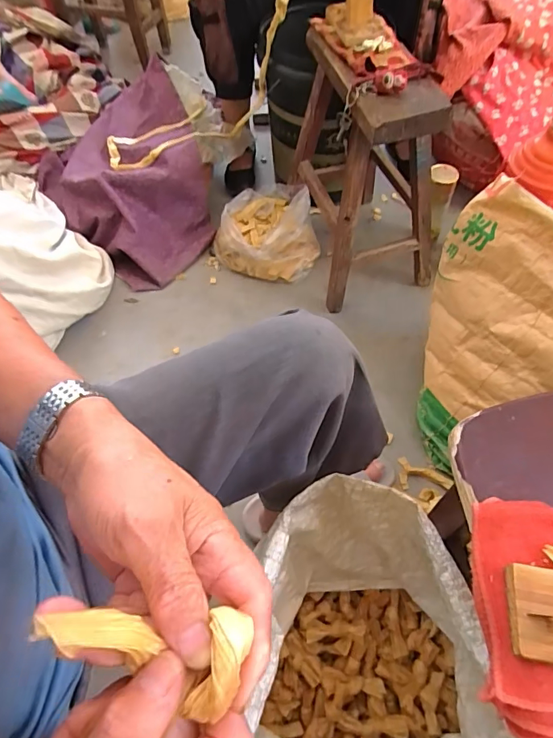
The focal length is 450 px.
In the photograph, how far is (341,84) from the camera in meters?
0.837

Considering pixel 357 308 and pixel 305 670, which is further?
pixel 357 308

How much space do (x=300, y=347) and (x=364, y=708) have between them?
49.5 cm

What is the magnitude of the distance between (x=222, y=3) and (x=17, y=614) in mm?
1266

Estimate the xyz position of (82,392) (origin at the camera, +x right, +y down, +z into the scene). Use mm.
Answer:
(-114, 14, 272)

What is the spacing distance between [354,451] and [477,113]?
3.164 ft

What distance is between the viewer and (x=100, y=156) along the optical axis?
1231 millimetres

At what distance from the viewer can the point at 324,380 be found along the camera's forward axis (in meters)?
0.412

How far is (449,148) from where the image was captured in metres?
1.199

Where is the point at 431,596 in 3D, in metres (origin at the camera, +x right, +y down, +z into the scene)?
(0.202, 0.297, 0.577)

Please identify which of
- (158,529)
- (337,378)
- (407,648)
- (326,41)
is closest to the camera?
(158,529)

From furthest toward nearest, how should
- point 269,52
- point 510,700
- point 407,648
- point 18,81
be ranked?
1. point 18,81
2. point 269,52
3. point 407,648
4. point 510,700

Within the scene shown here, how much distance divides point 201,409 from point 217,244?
0.831m

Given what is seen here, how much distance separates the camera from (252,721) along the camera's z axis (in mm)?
389

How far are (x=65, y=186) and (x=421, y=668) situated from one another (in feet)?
4.205

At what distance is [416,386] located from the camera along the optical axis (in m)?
0.893

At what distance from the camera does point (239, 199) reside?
114.8 centimetres

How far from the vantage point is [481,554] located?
1.151ft

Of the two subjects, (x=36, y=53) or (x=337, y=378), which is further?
(x=36, y=53)

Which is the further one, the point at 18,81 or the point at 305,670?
the point at 18,81

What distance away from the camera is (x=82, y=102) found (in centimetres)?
145.8

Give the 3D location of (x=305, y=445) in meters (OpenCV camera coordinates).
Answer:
(0.029, 0.074, 0.433)

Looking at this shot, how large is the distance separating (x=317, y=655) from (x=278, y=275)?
2.636 ft
